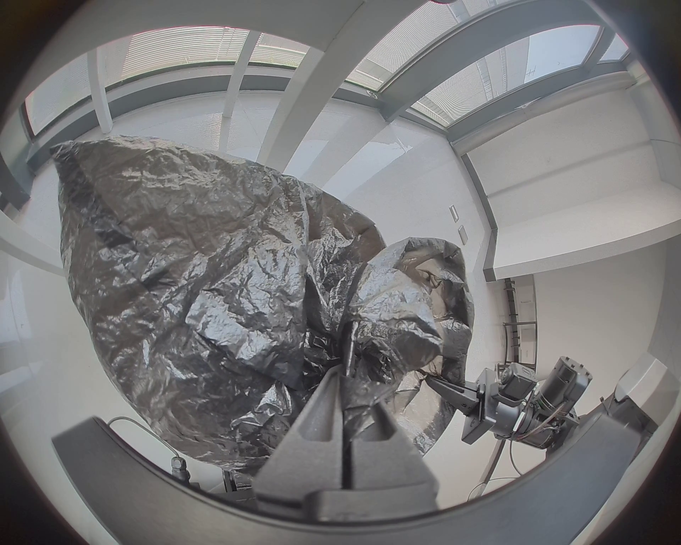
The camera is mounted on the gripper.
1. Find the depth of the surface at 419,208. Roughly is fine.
80 centimeters
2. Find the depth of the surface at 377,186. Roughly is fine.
64 centimeters
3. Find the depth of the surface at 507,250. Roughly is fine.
133 centimeters
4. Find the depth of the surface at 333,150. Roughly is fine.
55 centimeters
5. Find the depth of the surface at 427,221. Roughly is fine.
83 centimeters
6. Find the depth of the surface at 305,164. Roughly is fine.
47 centimeters
